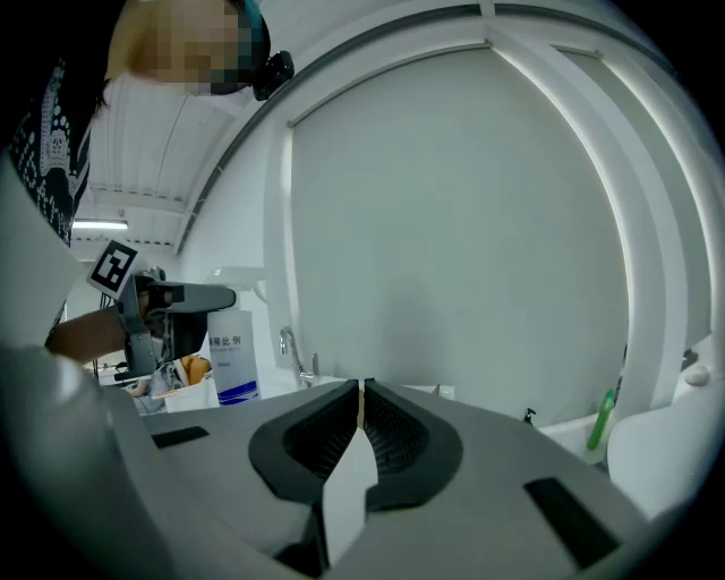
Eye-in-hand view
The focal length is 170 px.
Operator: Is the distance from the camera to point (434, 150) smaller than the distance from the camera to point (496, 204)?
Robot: no
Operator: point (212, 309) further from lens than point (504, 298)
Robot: no
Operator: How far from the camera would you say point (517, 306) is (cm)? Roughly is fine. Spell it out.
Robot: forty-eight centimetres
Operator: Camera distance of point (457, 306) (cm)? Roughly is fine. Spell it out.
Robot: fifty-eight centimetres
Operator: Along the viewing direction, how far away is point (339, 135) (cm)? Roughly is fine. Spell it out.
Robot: eighty centimetres
